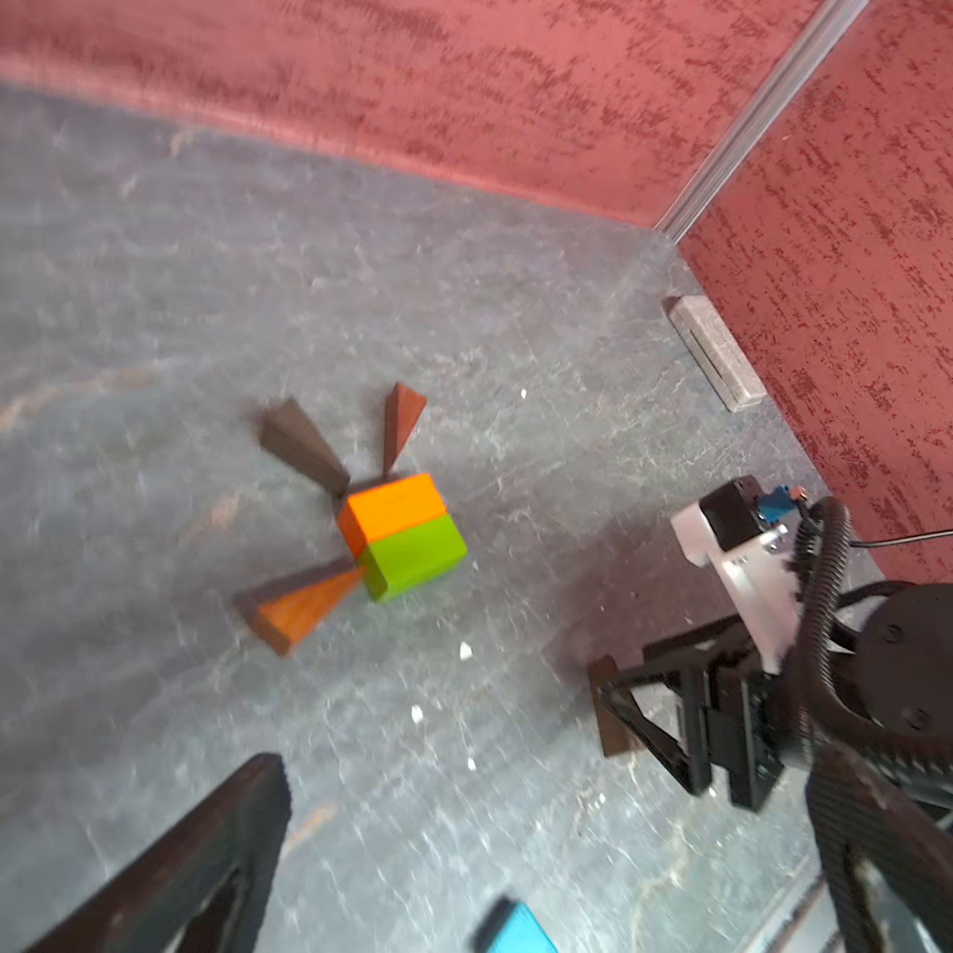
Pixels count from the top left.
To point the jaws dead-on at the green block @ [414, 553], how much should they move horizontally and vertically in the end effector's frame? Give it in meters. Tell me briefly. The gripper should go 0.085m left and 0.108m down.
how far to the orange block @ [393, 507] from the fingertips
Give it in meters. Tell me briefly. My estimate: 0.272m.
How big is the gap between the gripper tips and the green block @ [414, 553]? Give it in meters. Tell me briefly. About 0.258m.
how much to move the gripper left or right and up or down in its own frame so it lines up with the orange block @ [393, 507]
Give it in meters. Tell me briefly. Move 0.101m left and 0.087m down.
